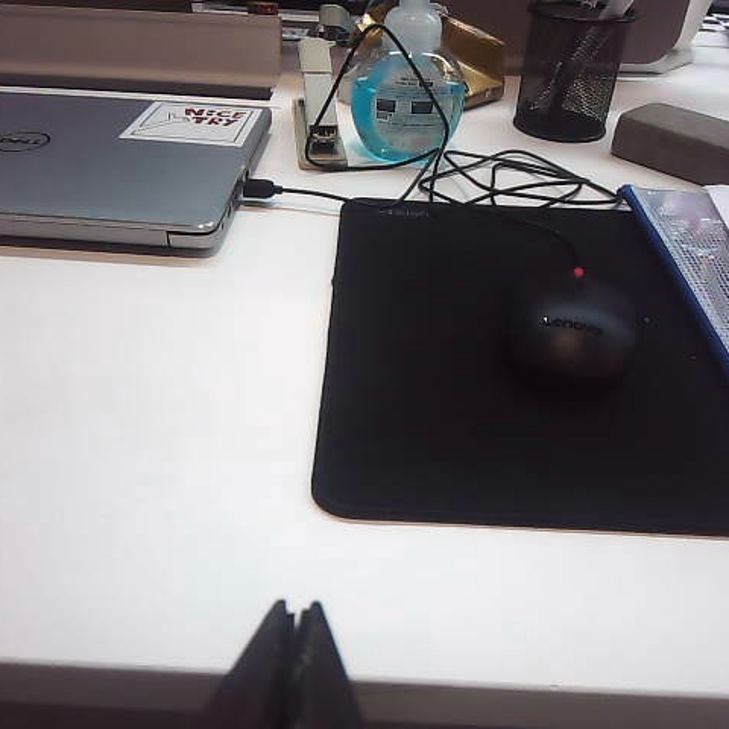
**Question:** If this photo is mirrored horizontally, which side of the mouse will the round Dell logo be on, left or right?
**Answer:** right

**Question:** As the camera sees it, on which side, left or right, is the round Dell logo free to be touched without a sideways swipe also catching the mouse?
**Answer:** left

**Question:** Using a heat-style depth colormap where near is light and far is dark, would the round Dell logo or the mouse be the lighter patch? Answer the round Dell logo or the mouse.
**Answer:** the mouse

